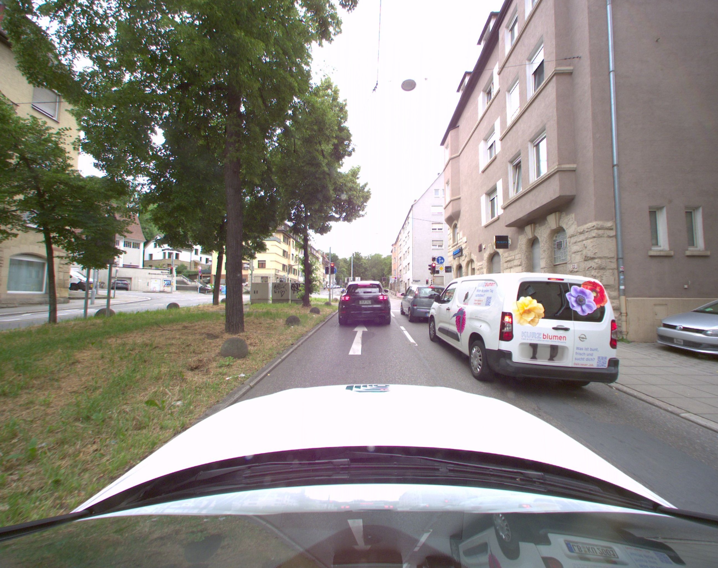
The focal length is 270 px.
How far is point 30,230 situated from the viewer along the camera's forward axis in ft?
20.9

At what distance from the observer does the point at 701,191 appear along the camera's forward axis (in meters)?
7.81

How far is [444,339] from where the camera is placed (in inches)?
250

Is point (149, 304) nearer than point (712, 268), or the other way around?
point (712, 268)

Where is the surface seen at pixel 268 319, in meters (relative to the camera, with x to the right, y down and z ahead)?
(-3.36, 1.29, 9.44)

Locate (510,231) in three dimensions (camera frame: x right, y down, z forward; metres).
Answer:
(6.95, -2.36, 12.77)

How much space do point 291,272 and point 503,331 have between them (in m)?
61.4

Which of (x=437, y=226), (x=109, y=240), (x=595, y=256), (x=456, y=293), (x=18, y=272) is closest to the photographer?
(x=456, y=293)

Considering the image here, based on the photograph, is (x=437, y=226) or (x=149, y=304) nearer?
(x=149, y=304)

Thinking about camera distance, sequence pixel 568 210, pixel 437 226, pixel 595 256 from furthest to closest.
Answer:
pixel 437 226
pixel 568 210
pixel 595 256

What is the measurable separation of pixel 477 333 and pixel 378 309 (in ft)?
17.4

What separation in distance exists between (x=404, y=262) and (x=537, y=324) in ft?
163

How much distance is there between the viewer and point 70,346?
4.91 meters

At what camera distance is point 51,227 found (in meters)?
7.05

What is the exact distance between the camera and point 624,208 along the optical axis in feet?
25.7

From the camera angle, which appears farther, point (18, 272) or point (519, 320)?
point (18, 272)

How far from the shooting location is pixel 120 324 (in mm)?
7626

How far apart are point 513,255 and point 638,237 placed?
4784mm

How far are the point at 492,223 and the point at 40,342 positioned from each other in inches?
656

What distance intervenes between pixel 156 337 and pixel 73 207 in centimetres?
419

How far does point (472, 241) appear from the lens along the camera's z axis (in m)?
17.5

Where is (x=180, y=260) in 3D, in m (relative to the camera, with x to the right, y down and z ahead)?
(-44.81, -5.17, 65.47)

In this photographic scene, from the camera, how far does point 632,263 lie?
25.4 ft
